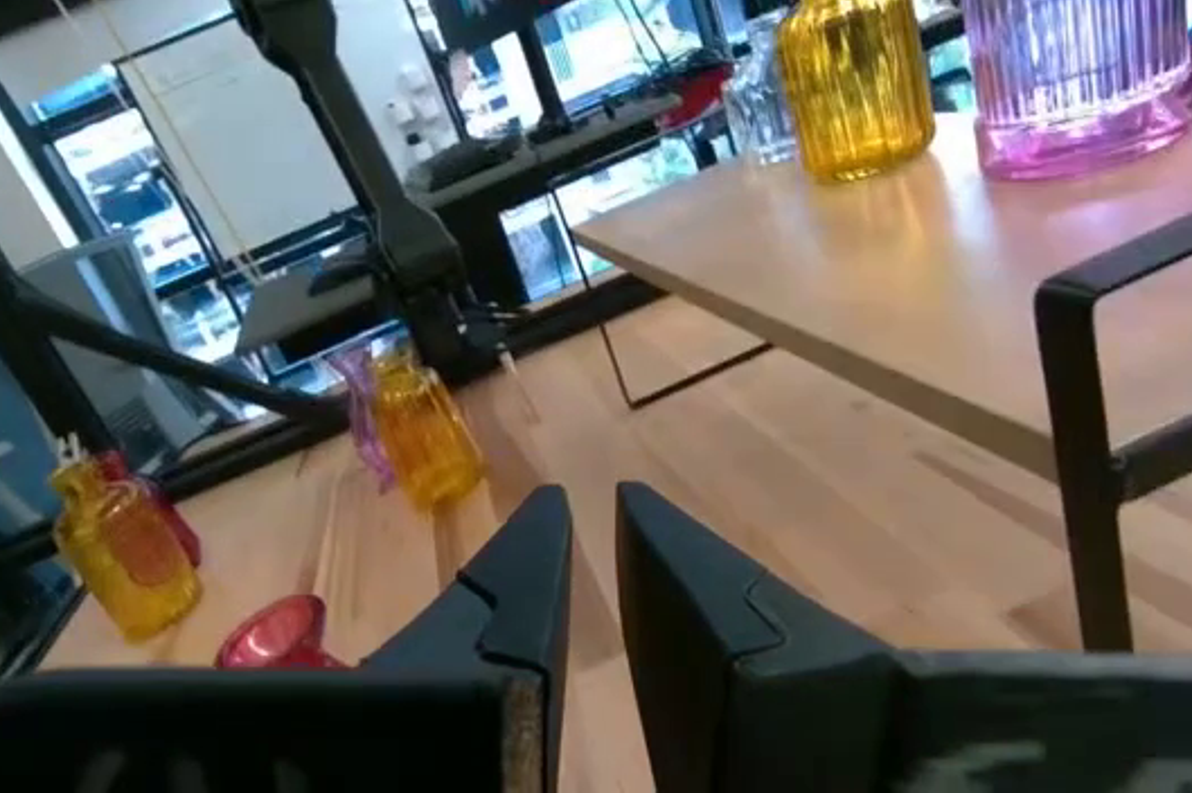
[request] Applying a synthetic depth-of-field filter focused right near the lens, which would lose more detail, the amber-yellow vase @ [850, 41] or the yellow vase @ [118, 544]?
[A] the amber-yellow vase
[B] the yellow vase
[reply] B
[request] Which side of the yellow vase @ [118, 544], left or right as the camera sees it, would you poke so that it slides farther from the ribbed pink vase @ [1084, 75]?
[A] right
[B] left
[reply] A
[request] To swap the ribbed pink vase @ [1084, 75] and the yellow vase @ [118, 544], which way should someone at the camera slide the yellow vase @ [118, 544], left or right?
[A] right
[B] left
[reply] A
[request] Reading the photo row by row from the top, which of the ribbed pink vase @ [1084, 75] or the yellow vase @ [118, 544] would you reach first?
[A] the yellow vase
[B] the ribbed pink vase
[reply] B
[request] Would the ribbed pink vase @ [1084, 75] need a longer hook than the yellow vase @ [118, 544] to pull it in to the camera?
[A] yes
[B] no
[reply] B
